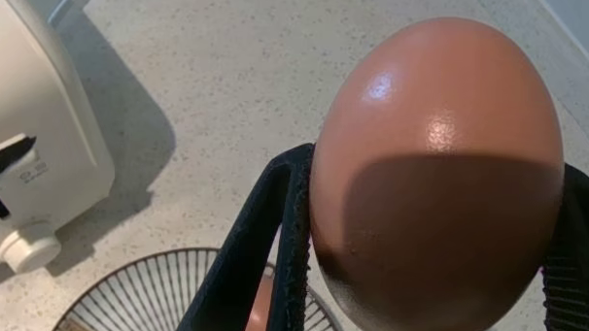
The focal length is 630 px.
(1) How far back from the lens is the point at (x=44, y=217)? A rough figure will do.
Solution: 36 centimetres
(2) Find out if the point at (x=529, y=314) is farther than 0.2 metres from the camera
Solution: yes
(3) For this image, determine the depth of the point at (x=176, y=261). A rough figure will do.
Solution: 39 centimetres
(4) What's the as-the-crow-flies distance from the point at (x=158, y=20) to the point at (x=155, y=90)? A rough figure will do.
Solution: 6 centimetres
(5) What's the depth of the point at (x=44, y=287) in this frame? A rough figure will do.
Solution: 39 centimetres
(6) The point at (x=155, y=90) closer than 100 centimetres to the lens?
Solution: yes
